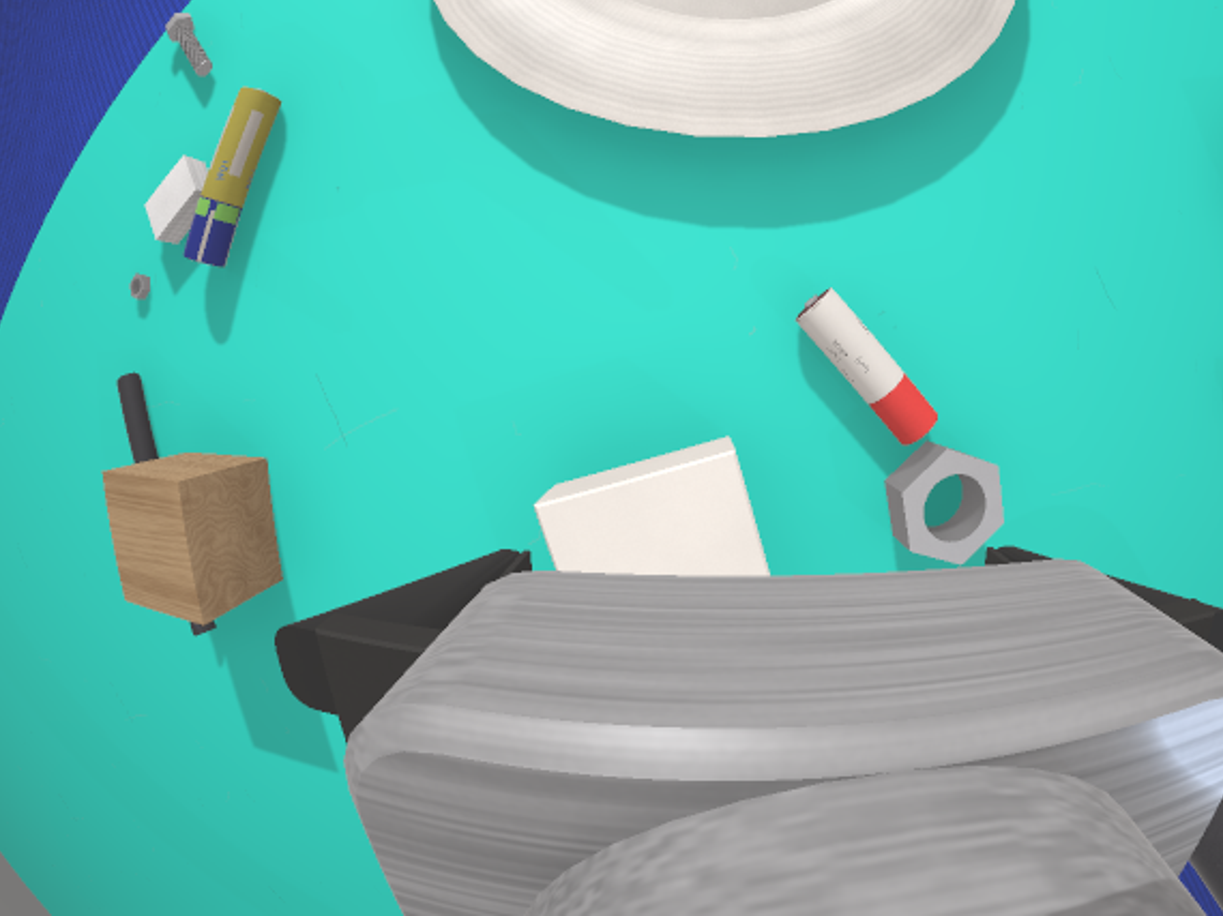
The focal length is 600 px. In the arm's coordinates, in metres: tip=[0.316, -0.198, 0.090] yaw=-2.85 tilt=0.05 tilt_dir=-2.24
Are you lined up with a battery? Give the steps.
Battery: at (867, 365)
Going straight down, the gripper lands at: (749, 523)
Gap right in the picture ≈ 0.035 m
Gap up in the picture ≈ 0.041 m
Picture right, in the arm's axes = (cos(yaw), sin(yaw)) = (cos(-2.85), sin(-2.85)) = (-0.958, -0.287)
Picture up, in the arm's axes = (-sin(yaw), cos(yaw)) = (0.287, -0.958)
Move = gap right × picture right + gap up × picture up = 0.035 × (-0.958, -0.287) + 0.041 × (0.287, -0.958) = (-0.022, -0.049) m
Target = tip + move = (0.316, -0.198) + (-0.022, -0.049) = (0.294, -0.247) m
Distance to move = √((-0.022)² + (-0.049)²) = 0.054 m
Lined up (within 0.02 m)? 0.054 ≥ 0.02, so no
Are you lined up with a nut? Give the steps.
Nut: at (968, 513)
Going straight down, the gripper lands at: (749, 523)
Gap right in the picture ≈ 0.073 m
Gap up in the picture ≈ -0.005 m
Picture right, in the arm's axes = (cos(yaw), sin(yaw)) = (cos(-2.85), sin(-2.85)) = (-0.958, -0.287)
Picture up, in the arm's axes = (-sin(yaw), cos(yaw)) = (0.287, -0.958)
Move = gap right × picture right + gap up × picture up = 0.073 × (-0.958, -0.287) + (-0.005) × (0.287, -0.958) = (-0.071, -0.016) m
Target = tip + move = (0.316, -0.198) + (-0.071, -0.016) = (0.245, -0.214) m
Distance to move = √((-0.071)² + (-0.016)²) = 0.073 m
Lined up (within 0.02 m)? 0.073 ≥ 0.02, so no
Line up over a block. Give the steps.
Block: at (194, 533)
Going straight down, the gripper lands at: (749, 523)
Gap right in the picture ≈ -0.169 m
Gap up in the picture ≈ -0.008 m
Picture right, in the arm's axes = (cos(yaw), sin(yaw)) = (cos(-2.85), sin(-2.85)) = (-0.958, -0.287)
Picture up, in the arm's axes = (-sin(yaw), cos(yaw)) = (0.287, -0.958)
Move = gap right × picture right + gap up × picture up = -0.169 × (-0.958, -0.287) + (-0.008) × (0.287, -0.958) = (0.160, 0.056) m
Target = tip + move = (0.316, -0.198) + (0.160, 0.056) = (0.476, -0.142) m
Distance to move = √(0.160² + 0.056²) = 0.170 m
Lined up to begin with (within 0.02 m)? 0.170 ≥ 0.02, so no
